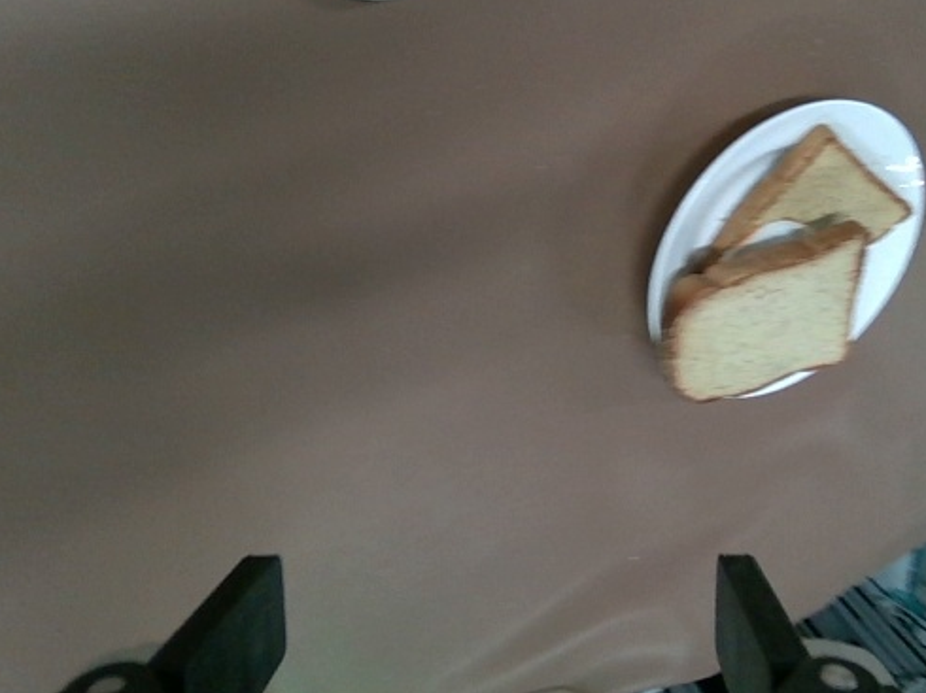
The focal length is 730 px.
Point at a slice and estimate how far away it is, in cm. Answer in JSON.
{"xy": [766, 314], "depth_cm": 47.2}
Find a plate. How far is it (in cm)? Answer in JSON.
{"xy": [868, 129], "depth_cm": 47.2}
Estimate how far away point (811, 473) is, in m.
0.680
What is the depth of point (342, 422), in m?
0.440
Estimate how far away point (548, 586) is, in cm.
59.3
